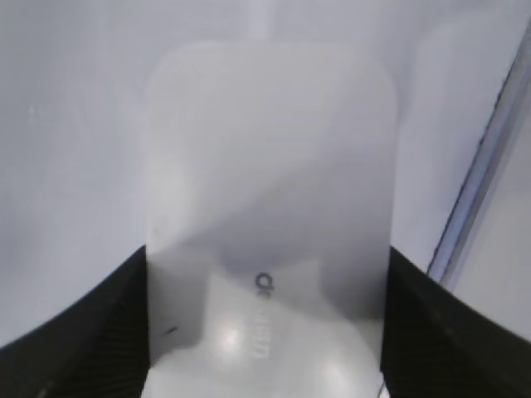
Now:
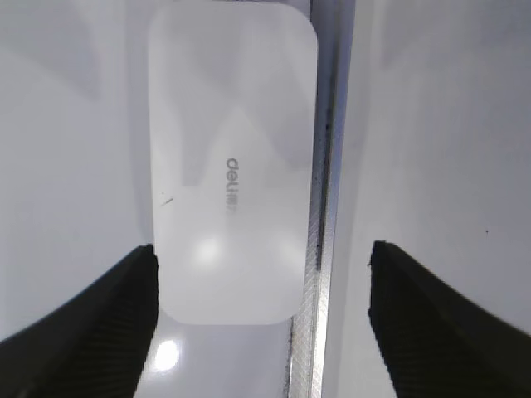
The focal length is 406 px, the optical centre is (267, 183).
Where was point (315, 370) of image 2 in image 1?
out of view
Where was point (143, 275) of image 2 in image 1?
on the gripper
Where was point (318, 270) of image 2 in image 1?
hidden
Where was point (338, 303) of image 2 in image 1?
hidden
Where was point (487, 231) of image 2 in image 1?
hidden
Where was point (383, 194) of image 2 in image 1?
hidden
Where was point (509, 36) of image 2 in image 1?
out of view
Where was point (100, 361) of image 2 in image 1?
on the gripper
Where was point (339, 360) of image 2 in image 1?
out of view
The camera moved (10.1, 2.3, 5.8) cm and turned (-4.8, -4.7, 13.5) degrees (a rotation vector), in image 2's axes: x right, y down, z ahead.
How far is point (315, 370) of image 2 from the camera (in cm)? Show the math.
Match in image 1: out of view, so can't triangulate
Depth by eye ≈ 22.9 cm
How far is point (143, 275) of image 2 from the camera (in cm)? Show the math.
Match in image 1: it moves with the camera, so can't triangulate
Depth by eye ≈ 10.4 cm
